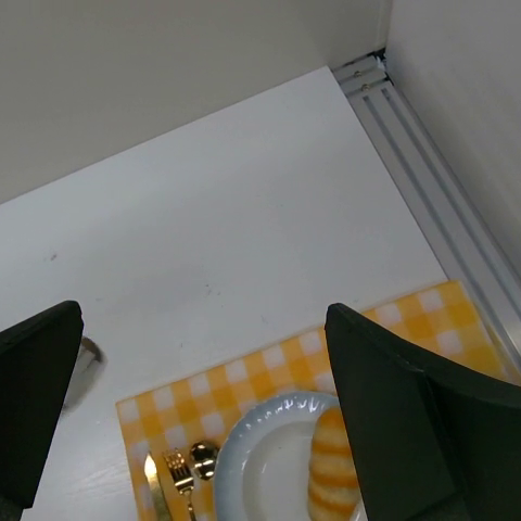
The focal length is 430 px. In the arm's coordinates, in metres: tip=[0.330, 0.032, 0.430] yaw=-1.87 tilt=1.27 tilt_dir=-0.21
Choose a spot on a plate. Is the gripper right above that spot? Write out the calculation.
Plate: pixel (259, 482)
Going straight down, the gripper lands at: (305, 395)
Offset right in the picture ≈ -0.061 m
Offset up in the picture ≈ -0.092 m
Picture right, in the arm's axes = (cos(yaw), sin(yaw)) = (cos(-1.87), sin(-1.87)) = (-0.295, -0.956)
Picture up, in the arm's axes = (-sin(yaw), cos(yaw)) = (0.956, -0.295)
Move = offset right · picture right + offset up · picture up = -0.061 · (-0.295, -0.956) + (-0.092) · (0.956, -0.295) = (-0.070, 0.085) m
New position = tip + move = (0.330, 0.032) + (-0.070, 0.085) = (0.260, 0.117) m
Distance to move = √((-0.070)² + 0.085²) = 0.110 m
Lined up (within 0.02 m)? 0.110 ≥ 0.02, so no
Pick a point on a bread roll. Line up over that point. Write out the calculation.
Bread roll: pixel (332, 487)
Going straight down, the gripper lands at: (305, 395)
Offset right in the picture ≈ 0.022 m
Offset up in the picture ≈ -0.092 m
Picture right, in the arm's axes = (cos(yaw), sin(yaw)) = (cos(-1.87), sin(-1.87)) = (-0.295, -0.956)
Picture up, in the arm's axes = (-sin(yaw), cos(yaw)) = (0.956, -0.295)
Move = offset right · picture right + offset up · picture up = 0.022 · (-0.295, -0.956) + (-0.092) · (0.956, -0.295) = (-0.094, 0.006) m
New position = tip + move = (0.330, 0.032) + (-0.094, 0.006) = (0.236, 0.038) m
Distance to move = √((-0.094)² + 0.006²) = 0.094 m
Lined up to begin with (within 0.02 m)? 0.094 ≥ 0.02, so no
